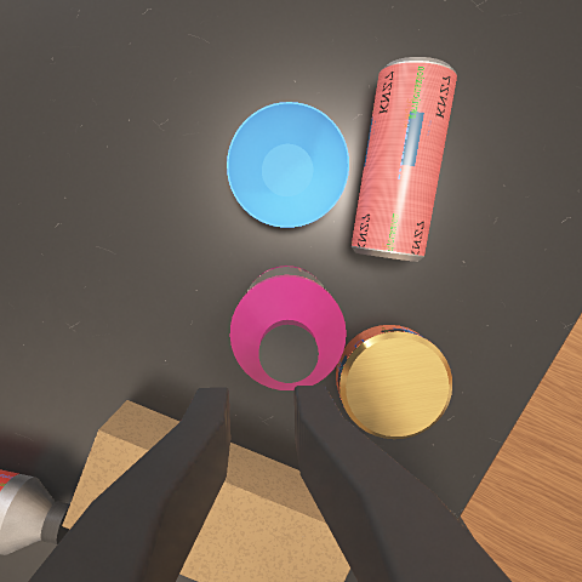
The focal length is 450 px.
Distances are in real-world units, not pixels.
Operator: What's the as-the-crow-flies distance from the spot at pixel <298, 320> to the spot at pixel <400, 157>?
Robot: 5.6 inches.
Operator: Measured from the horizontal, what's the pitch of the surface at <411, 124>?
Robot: 9 deg.
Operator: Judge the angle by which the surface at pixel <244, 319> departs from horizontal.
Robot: 53 deg.
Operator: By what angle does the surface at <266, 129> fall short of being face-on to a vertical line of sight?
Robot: 42 deg.
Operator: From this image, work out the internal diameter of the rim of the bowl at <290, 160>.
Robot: 3.5 inches.
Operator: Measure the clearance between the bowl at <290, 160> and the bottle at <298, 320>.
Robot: 1.2 inches.
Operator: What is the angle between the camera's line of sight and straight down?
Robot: 7 deg.
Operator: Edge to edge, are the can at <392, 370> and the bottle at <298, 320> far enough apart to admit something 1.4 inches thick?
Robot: No.
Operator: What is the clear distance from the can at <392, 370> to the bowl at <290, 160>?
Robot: 3.8 inches.
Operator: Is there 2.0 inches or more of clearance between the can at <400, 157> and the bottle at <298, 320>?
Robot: No.
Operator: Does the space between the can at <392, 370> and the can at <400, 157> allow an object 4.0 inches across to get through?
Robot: No.
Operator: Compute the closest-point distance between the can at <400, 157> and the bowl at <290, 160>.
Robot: 0.4 inches.
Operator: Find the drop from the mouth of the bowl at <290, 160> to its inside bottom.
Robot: 0.9 inches.
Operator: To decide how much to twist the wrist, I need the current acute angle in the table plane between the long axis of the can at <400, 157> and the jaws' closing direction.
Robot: 81 deg.
